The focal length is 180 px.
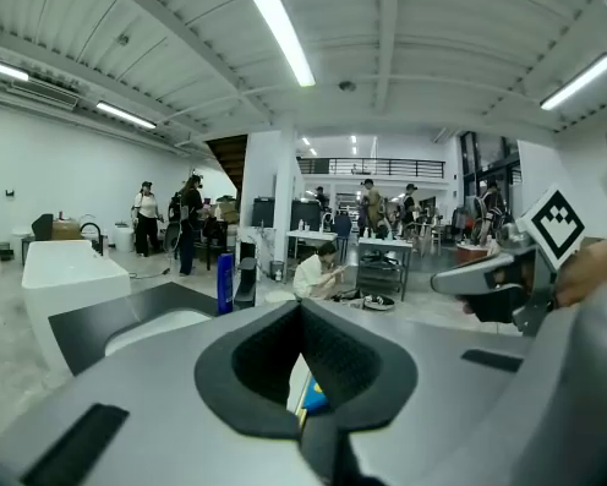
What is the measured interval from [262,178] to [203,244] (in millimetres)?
1860

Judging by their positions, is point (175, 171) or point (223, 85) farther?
point (175, 171)

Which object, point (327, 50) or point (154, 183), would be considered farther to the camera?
point (154, 183)

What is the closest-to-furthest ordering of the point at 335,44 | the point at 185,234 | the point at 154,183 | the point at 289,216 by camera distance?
the point at 335,44 < the point at 185,234 < the point at 289,216 < the point at 154,183

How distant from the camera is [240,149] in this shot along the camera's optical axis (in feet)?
12.64

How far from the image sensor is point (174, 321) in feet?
1.50

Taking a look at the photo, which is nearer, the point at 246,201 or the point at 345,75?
the point at 345,75

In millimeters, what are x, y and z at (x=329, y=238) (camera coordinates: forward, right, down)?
(2666, 381, -68)

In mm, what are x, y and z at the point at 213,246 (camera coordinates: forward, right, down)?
(3374, -1736, 104)

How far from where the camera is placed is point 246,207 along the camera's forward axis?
3537 millimetres

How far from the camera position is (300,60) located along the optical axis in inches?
50.08

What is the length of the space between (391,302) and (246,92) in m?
3.33

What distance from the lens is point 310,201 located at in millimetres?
3163

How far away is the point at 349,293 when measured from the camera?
7.700ft

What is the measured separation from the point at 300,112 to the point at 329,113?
53.5 cm

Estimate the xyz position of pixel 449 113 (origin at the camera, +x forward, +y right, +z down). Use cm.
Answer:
(203.4, 237.1, -195.7)

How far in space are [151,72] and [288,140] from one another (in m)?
2.43

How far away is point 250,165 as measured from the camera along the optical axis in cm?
341.2

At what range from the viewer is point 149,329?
38.9 cm

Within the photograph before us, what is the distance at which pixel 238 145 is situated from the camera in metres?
3.71

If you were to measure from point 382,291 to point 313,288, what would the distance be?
3.789 feet

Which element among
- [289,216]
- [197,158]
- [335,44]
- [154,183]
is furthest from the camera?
[197,158]

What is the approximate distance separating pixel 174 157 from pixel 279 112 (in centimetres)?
339.4
